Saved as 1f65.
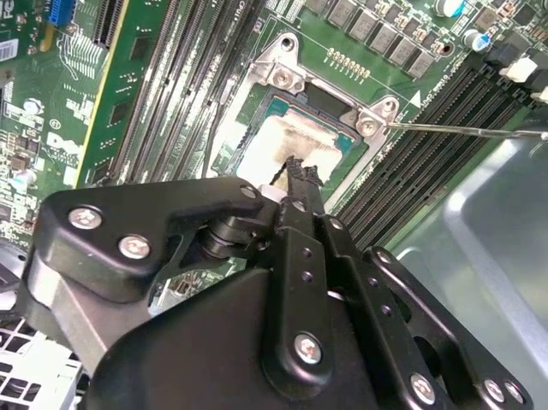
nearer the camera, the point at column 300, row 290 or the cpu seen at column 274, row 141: the point at column 300, row 290
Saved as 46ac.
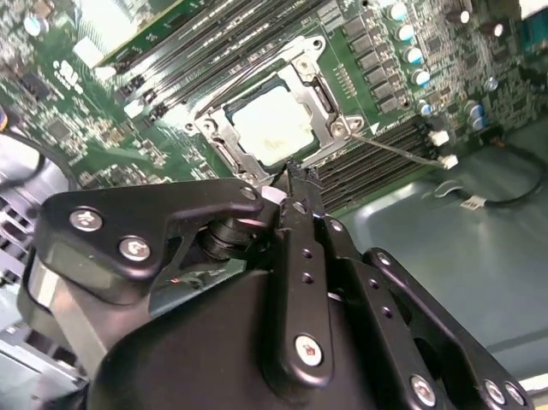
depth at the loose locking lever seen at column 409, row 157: 9.2 inches
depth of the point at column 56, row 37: 7.5 inches
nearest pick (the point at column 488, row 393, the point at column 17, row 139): the point at column 488, row 393
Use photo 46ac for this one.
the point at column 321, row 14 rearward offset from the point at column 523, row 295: 1.2 inches
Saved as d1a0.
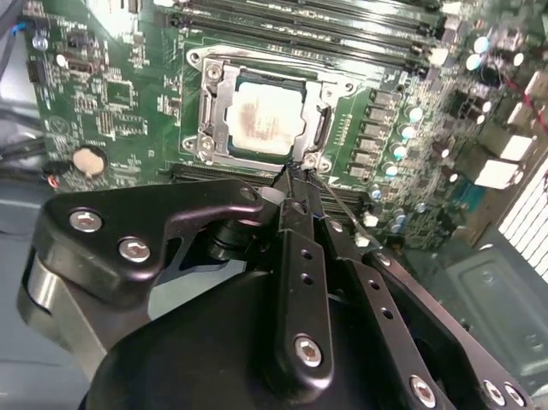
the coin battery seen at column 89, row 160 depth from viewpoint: 9.0 inches
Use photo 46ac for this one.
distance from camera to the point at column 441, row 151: 8.5 inches
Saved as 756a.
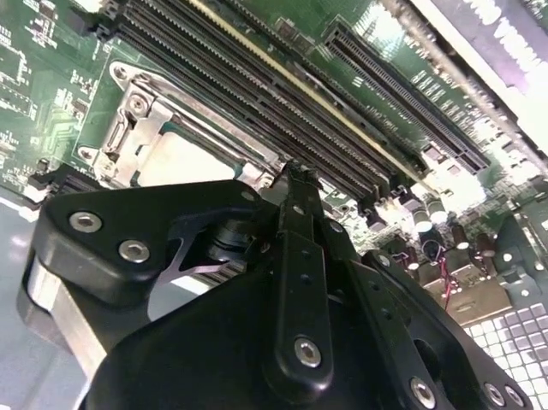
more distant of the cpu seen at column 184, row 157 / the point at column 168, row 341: the cpu seen at column 184, row 157
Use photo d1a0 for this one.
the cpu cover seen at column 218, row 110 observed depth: 8.2 inches
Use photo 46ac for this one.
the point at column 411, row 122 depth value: 8.6 inches
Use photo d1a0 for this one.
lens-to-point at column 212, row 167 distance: 9.4 inches
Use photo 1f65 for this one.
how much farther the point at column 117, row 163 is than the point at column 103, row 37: 1.5 inches
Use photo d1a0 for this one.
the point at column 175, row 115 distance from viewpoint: 8.6 inches
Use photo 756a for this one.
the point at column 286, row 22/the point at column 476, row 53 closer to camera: the point at column 476, row 53
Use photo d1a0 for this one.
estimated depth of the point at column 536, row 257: 7.6 inches
